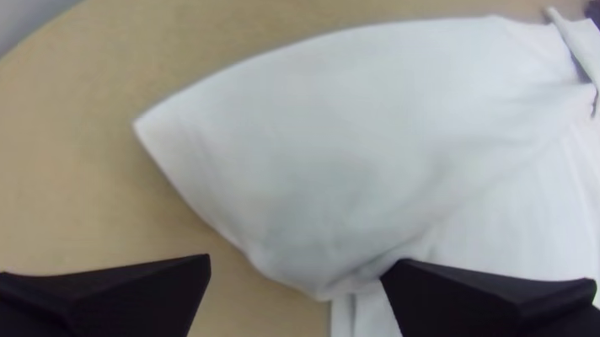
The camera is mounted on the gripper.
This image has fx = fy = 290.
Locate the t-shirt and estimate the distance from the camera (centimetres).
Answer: (x=365, y=142), 13.9 cm
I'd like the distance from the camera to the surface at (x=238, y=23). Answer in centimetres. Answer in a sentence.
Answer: In this image, the depth of the surface at (x=238, y=23) is roughly 16.5 cm.
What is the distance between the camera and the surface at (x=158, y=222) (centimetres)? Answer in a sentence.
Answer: Relative to the camera, the surface at (x=158, y=222) sits at a depth of 13.8 cm.
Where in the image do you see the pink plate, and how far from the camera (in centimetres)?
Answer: I can't answer that: there isn't a pink plate in the photo.
